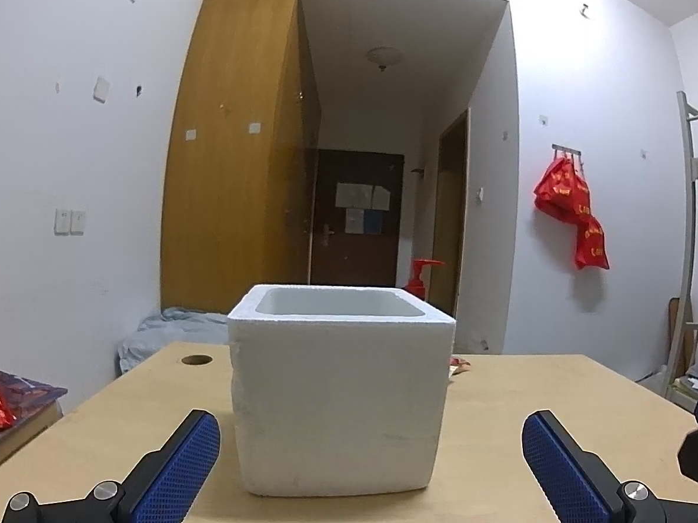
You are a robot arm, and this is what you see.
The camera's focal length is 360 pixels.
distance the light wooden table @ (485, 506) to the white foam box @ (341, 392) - 16.8 cm
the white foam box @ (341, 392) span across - 16.9 cm
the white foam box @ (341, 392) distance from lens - 26.7 cm
